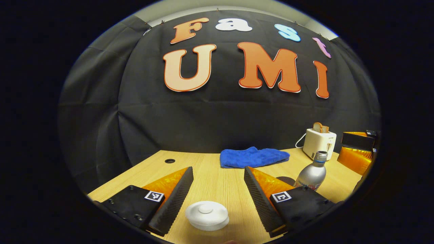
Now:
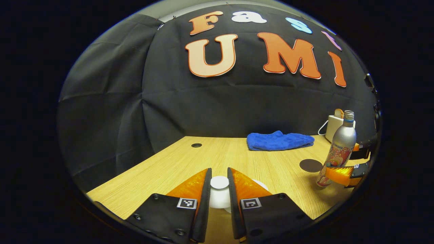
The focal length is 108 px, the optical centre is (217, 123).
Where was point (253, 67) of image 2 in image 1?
[229, 81]
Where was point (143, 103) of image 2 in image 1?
[119, 115]
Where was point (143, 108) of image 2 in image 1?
[119, 120]
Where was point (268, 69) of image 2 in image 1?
[243, 84]
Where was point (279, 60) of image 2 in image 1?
[256, 74]
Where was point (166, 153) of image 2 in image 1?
[141, 168]
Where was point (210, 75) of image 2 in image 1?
[184, 90]
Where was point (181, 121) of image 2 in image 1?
[156, 136]
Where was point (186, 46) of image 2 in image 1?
[164, 57]
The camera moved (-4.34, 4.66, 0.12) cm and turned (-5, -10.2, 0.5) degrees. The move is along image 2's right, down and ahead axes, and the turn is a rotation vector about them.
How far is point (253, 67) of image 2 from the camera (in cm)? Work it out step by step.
Same point in image 1: (229, 81)
Lens distortion: too large to triangulate
Depth ~ 45.9 cm
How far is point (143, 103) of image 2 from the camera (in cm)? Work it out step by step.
Same point in image 1: (119, 115)
Lens distortion: too large to triangulate
Depth ~ 58.0 cm
